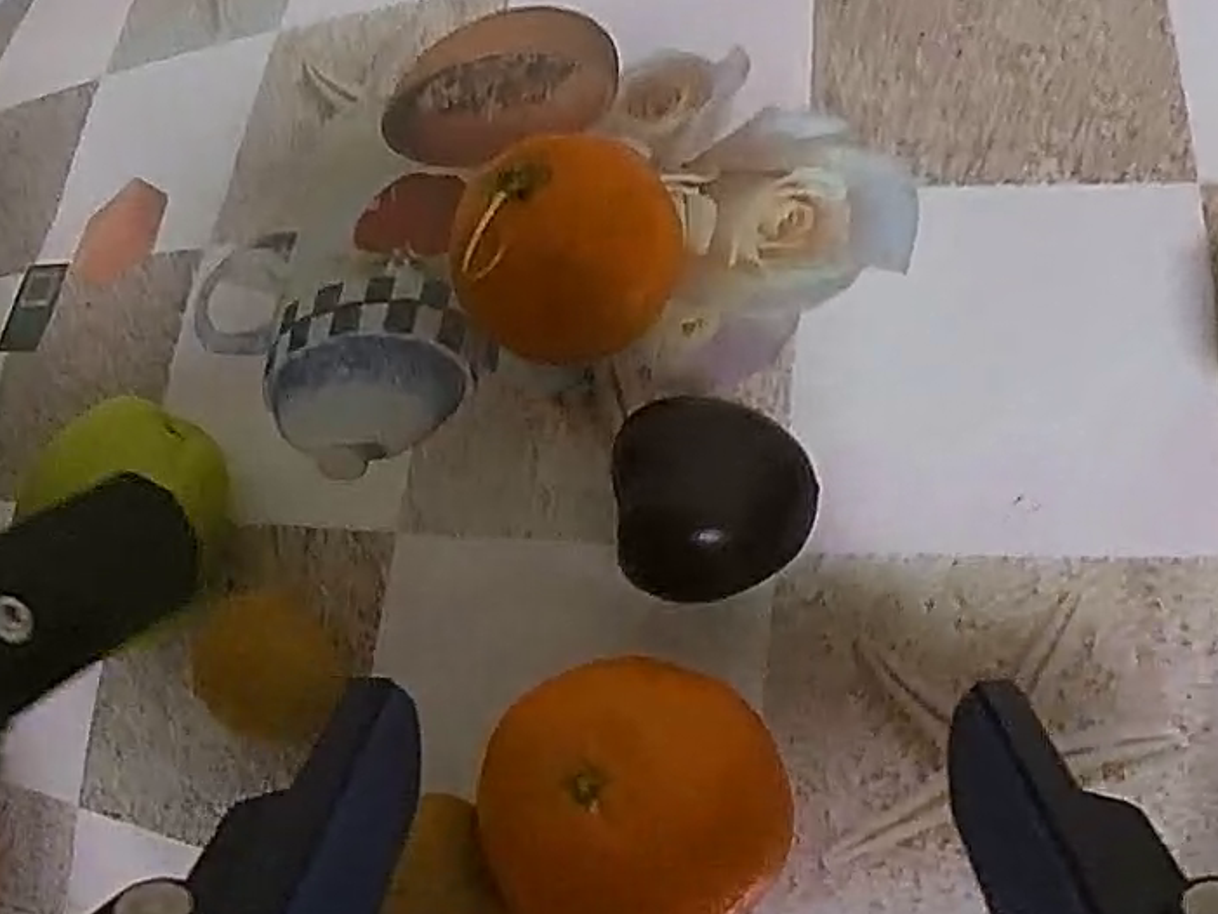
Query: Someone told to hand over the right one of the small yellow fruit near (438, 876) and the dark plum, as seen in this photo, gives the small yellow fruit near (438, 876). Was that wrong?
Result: Yes
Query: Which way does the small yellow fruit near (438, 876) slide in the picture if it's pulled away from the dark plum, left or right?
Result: Left
